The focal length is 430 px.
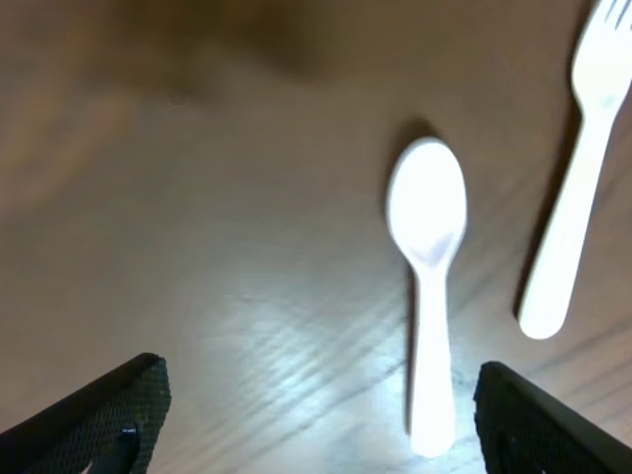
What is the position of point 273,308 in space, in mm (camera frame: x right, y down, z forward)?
(-20, 33, 198)

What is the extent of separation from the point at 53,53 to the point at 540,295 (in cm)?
23.1

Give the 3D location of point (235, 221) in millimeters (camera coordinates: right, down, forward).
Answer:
(-35, -7, 186)

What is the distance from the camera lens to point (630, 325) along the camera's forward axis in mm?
210

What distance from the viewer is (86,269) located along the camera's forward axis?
7.43 inches

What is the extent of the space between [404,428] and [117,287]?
157 millimetres

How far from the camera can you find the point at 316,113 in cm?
17.6

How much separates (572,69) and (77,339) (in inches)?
9.67

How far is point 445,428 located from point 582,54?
18.1 cm

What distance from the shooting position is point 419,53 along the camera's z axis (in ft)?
0.561

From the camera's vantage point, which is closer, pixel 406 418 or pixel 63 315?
pixel 63 315

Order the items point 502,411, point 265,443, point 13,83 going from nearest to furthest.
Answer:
1. point 502,411
2. point 13,83
3. point 265,443

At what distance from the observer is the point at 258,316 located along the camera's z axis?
0.651 ft

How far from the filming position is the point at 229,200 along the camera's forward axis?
18.4 centimetres

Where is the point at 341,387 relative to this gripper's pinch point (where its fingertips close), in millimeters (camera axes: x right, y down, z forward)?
(12, 40, 116)

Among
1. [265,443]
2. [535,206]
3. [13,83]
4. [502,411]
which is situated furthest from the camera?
[265,443]

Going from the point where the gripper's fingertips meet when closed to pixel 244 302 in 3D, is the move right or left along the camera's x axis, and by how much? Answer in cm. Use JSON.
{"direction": "left", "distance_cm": 3.3}

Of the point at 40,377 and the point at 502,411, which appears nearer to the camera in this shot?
the point at 502,411

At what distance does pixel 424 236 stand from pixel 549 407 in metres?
0.117

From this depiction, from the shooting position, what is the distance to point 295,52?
0.169m

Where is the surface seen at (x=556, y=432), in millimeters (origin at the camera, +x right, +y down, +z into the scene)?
(37, 30, 65)

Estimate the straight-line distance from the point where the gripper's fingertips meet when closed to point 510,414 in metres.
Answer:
0.039

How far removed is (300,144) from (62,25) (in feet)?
0.333

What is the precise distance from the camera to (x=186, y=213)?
184 mm

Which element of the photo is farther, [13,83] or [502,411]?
[13,83]

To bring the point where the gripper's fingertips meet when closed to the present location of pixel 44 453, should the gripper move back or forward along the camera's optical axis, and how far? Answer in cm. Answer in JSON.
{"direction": "back", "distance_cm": 3.5}

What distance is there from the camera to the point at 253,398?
8.26 inches
